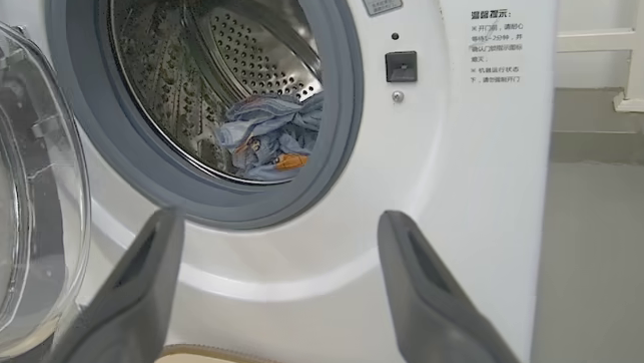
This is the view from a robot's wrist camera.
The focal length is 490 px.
| far object the point at [568, 169] vs the point at [148, 112] | the point at [568, 169] |
| Distance (the point at [90, 1], the point at [148, 112]) | 144mm |
| the point at [457, 84] distance from lens | 326mm |
| the point at [323, 346] camera depth | 504mm |
| estimated 3D distance, the point at [265, 113] to the point at [457, 84] | 271mm |
| depth to the point at [198, 190] | 524mm |
